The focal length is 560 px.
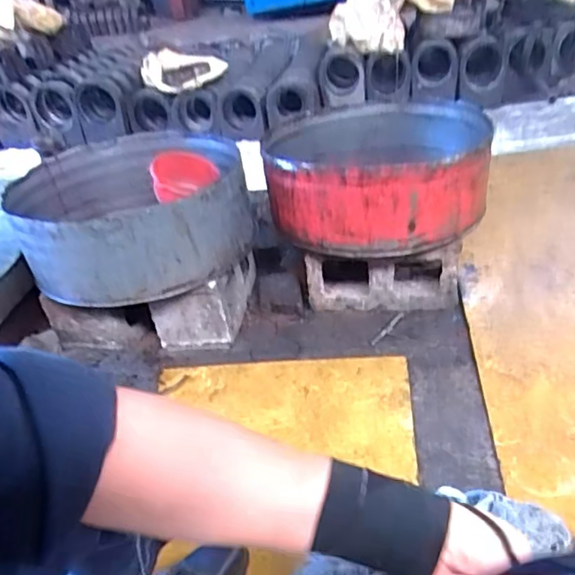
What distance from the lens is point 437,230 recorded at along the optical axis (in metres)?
1.291

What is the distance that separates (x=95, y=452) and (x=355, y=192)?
103.8 cm

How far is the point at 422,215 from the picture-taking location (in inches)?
49.50

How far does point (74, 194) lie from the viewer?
1685 millimetres

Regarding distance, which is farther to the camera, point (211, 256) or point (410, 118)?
point (410, 118)

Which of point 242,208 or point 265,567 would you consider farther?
point 242,208

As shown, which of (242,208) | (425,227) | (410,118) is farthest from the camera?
(410,118)

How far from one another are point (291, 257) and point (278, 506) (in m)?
1.392

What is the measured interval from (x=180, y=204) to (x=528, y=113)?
192.6 centimetres

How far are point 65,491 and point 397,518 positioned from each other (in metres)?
0.189

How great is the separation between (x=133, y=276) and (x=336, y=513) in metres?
1.037

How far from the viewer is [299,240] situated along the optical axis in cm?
139.1

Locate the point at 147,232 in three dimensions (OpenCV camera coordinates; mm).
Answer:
(-291, -101, 1264)

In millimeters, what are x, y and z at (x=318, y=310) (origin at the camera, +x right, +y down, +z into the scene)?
(85, 69, 1483)

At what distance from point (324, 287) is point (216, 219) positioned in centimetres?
32.2

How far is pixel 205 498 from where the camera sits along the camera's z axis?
1.052ft

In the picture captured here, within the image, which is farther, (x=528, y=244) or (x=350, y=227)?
(x=528, y=244)

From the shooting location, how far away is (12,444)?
278 millimetres

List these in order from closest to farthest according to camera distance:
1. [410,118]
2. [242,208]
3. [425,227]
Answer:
[425,227] → [242,208] → [410,118]

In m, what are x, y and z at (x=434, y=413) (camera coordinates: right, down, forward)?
(0.303, 0.260, 1.096)

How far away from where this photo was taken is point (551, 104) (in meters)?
2.521

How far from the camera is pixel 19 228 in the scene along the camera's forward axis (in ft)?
4.311

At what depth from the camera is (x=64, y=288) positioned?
131.8 cm
